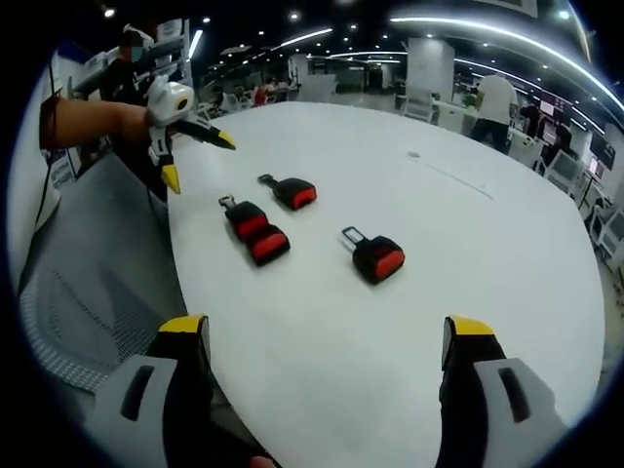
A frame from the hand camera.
> Range to the spot at <392, 310>? [millimetres]
approximately 205 mm
> Report the point-to-point distance between the spot at <392, 310> and the spot at <247, 207>. [millimetres]
approximately 248 mm
> Checking: how far is the spot at <447, 99> from my camera right now? [millimetres]
approximately 3249 mm
> Say whether the spot at <247, 207> sits closer to the lens than the spot at <215, 89> does. Answer yes or no.
yes
> Of the spot at <303, 166> and the spot at <184, 127>, which has the smaller depth?
the spot at <184, 127>
> Checking: how far is the spot at <215, 89> from the spot at <303, 166>? [millimetres]
approximately 6000 mm
